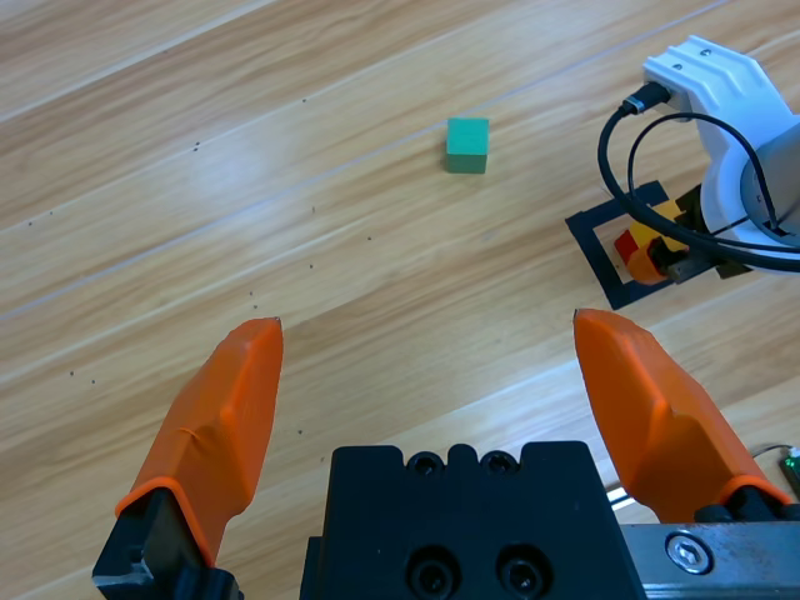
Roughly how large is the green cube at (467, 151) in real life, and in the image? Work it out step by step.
True size: about 5.3 cm
Endpoints: (467, 119), (467, 173)
Size in the image = 173 - 119 = 54 px
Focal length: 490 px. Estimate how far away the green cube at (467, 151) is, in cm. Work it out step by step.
Depth = focal length * true size / size in the image = 490 * 5.3 / 54 = 48.1 cm
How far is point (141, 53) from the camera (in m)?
0.60
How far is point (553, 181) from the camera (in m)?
0.51
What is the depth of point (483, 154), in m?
0.48
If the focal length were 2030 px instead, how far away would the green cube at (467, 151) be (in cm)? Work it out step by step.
Depth = focal length * true size / size in the image = 2030 * 5.3 / 54 = 199.2 cm
